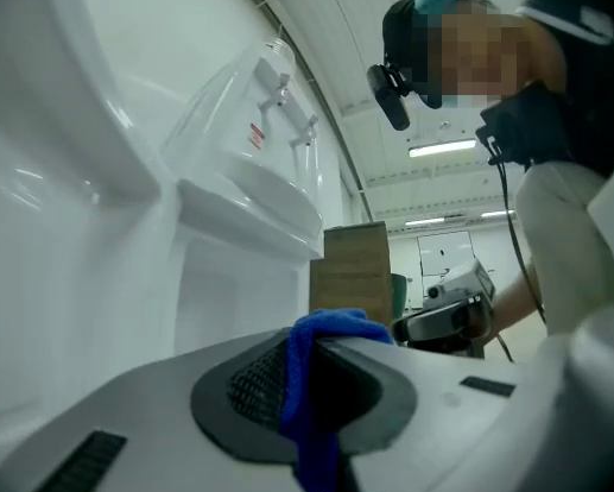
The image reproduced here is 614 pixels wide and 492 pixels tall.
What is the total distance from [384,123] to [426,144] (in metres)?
0.74

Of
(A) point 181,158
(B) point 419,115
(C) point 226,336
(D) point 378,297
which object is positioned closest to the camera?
(A) point 181,158

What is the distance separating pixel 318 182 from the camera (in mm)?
427

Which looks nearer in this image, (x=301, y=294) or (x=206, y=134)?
(x=206, y=134)

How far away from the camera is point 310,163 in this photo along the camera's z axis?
428 mm

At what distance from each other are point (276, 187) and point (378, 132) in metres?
3.03

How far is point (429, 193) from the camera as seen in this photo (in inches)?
136.75

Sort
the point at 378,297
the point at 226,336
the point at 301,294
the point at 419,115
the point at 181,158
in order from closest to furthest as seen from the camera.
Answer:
the point at 181,158, the point at 226,336, the point at 301,294, the point at 378,297, the point at 419,115

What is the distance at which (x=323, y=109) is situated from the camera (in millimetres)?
2161

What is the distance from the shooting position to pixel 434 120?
2.04 metres

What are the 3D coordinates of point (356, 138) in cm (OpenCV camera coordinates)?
(82.5, -172.0, 258.7)

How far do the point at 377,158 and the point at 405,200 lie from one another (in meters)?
1.43

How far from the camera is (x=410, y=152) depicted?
2429 mm

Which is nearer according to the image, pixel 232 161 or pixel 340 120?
pixel 232 161

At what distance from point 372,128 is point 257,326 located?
3.07 metres

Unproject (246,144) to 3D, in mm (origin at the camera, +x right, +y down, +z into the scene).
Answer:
(-92, -158, 244)

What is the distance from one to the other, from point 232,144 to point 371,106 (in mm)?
2766

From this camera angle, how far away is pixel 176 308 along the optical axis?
0.14 metres

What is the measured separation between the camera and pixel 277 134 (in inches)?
13.12

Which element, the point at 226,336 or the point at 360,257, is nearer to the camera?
the point at 226,336

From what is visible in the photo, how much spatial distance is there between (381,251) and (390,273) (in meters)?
0.13

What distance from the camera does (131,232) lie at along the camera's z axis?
0.09 meters

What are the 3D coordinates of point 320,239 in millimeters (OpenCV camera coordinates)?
(27, -13, 362)
